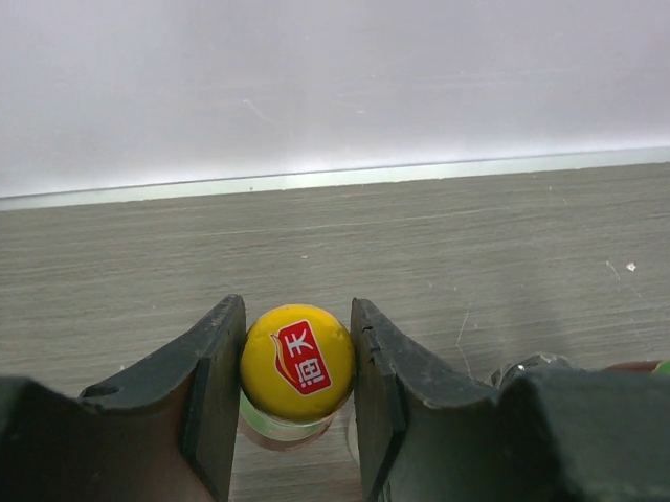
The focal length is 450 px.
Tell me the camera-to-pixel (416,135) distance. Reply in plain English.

Depth: 423 mm.

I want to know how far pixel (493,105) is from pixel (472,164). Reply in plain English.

I'd say 62 mm.

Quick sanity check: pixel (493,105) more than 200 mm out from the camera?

Yes.

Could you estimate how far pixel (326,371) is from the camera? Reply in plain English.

115 mm.

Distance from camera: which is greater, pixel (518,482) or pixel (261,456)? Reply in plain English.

Pixel (261,456) is further away.

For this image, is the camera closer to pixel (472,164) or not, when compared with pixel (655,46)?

No.

